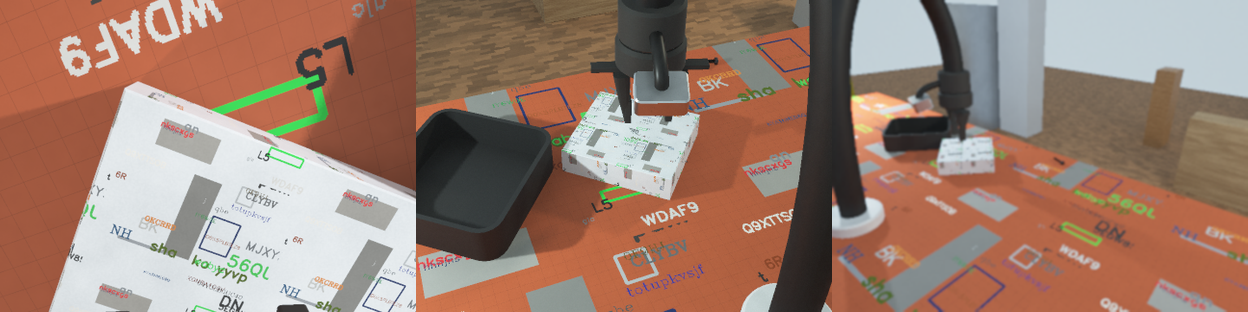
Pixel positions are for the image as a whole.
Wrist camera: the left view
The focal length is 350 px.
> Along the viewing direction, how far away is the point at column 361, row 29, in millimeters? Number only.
145
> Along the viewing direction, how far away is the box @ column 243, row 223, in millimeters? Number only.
128
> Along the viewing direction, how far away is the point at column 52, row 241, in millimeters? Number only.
163
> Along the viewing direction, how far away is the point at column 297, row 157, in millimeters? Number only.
123
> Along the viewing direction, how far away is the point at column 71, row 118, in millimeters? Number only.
148
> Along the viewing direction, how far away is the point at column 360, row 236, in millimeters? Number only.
132
